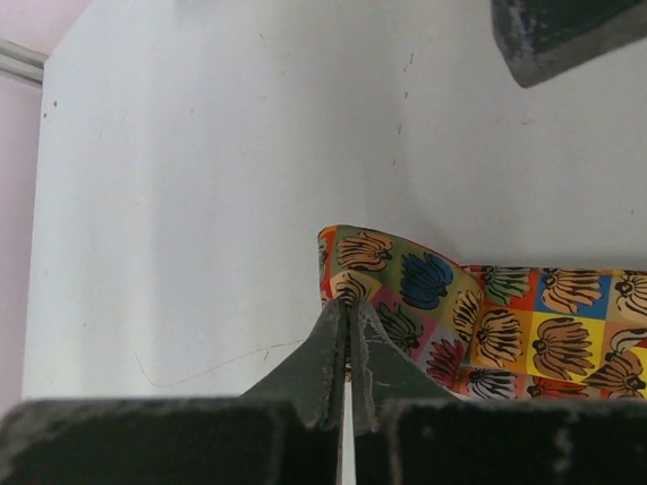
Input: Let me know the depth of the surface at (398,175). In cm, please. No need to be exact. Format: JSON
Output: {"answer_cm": 21}
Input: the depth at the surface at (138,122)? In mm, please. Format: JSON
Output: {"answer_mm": 400}
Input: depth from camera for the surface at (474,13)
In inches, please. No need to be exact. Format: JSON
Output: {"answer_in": 8}
